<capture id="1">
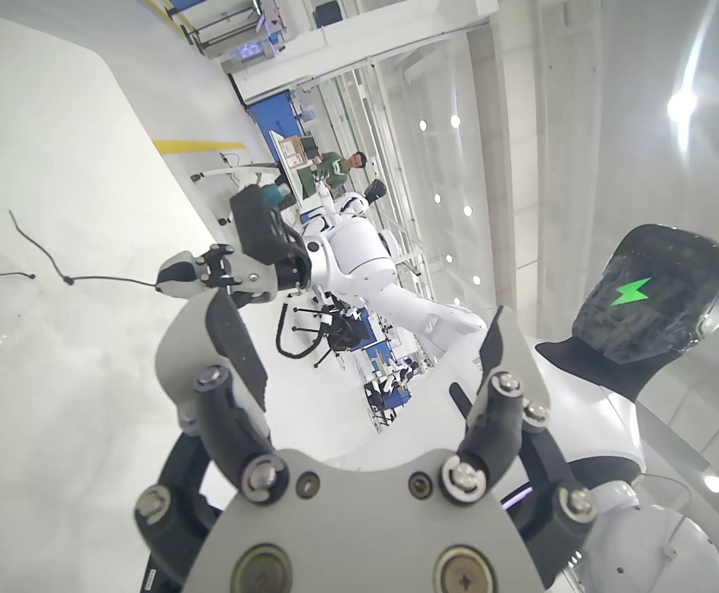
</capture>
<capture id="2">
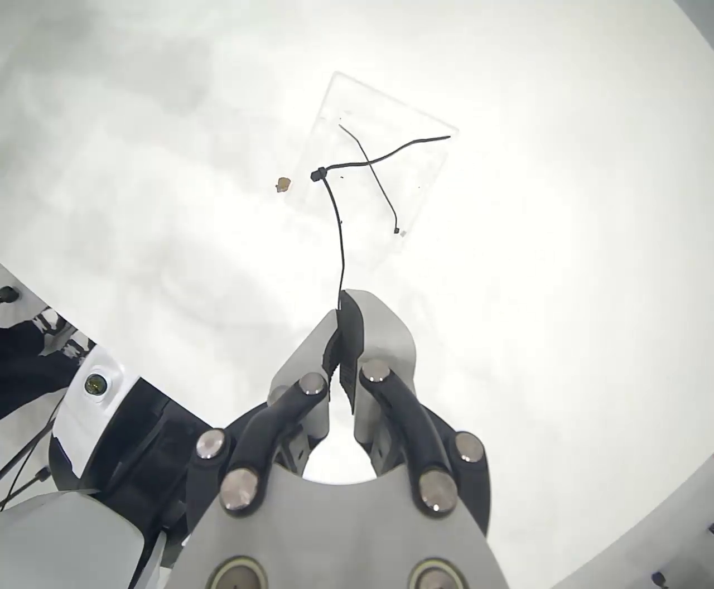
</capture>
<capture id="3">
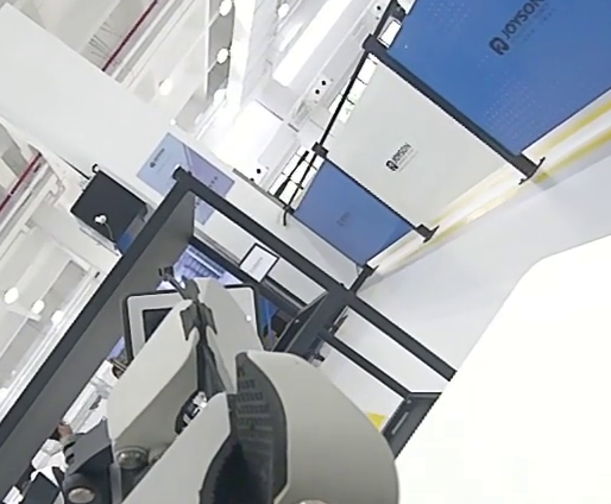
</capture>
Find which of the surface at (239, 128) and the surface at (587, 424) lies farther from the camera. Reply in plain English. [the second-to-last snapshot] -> The more distant is the surface at (587, 424).
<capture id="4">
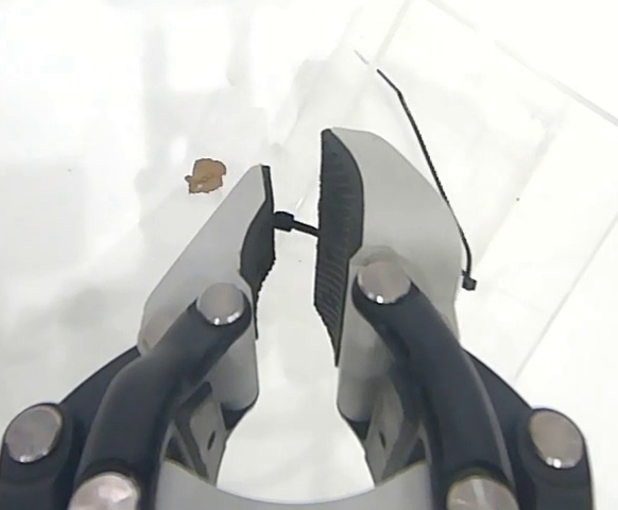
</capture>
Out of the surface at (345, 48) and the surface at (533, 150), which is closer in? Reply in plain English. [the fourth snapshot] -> The surface at (345, 48) is nearer the lens.
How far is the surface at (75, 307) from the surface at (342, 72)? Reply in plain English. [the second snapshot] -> approx 34 centimeters
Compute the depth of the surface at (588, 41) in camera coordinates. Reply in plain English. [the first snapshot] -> Estimated at 234 centimeters.
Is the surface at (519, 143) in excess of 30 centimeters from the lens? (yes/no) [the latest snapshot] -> No
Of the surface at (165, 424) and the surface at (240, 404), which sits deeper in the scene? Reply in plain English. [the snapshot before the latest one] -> The surface at (165, 424) is further away.
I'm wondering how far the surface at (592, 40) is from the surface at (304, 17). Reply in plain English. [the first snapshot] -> Just about 445 centimeters.
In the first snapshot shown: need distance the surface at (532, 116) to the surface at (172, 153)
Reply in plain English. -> Straight line: 423 centimeters.
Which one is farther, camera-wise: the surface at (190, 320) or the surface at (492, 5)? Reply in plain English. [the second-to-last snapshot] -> Looks like the surface at (492, 5).
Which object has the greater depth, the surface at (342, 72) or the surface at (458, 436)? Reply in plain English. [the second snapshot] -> The surface at (342, 72).
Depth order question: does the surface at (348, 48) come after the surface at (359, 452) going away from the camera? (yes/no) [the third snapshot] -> Yes
